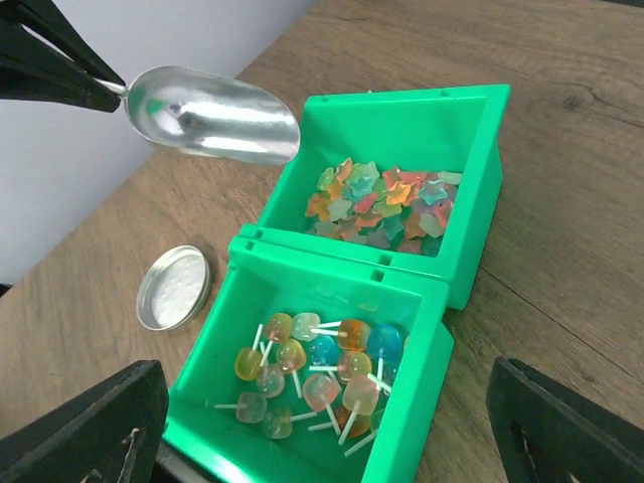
If you crop this photo a little at a time from the top edge, which of the shiny metal scoop located at <188, 111> or the round metal lid located at <175, 286> gets cut off first?
Answer:
The shiny metal scoop.
In OpenGL-style texture coordinates with v = 0 at the bottom of the image, which has the smaller v, the shiny metal scoop located at <188, 111> or the round metal lid located at <175, 286>?
Answer:
The round metal lid.
